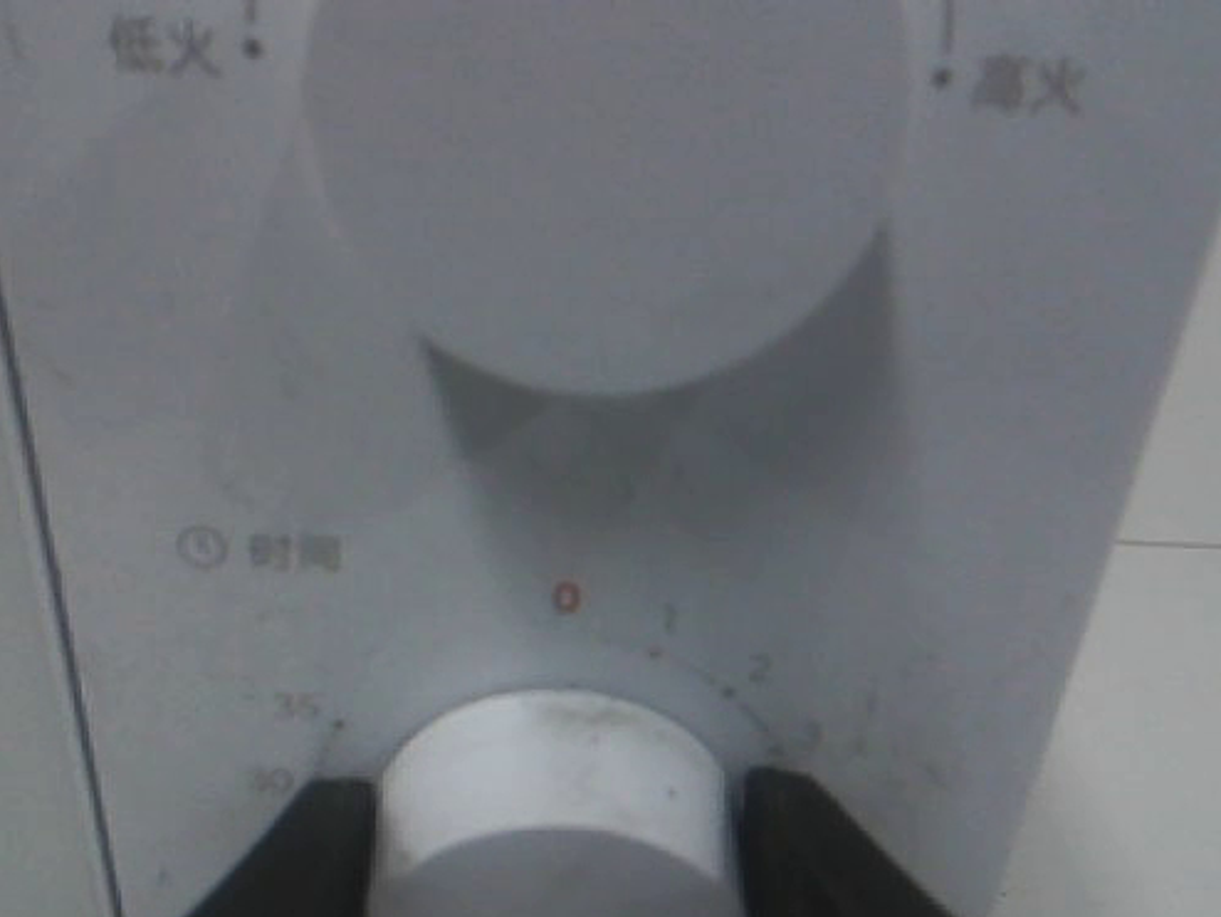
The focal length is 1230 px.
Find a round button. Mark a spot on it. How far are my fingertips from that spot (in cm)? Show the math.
Where the fingertips would meet: at (553, 866), depth ≈ 12.0 cm
Round button: at (604, 196), depth ≈ 7.6 cm
Forward = object depth − fingertip depth = 7.6 − 12.0 = -4.4 cm
Right of the fingertips ≈ 0.3 cm
Down from the fingertips ≈ -5.3 cm
Straight-line distance = √(forward² + right² + down²) = √((-4.4)² + 0.3² + (-5.3)²) = 6.9 cm
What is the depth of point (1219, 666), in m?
0.351
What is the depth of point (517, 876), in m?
0.104
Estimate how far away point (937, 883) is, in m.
0.128
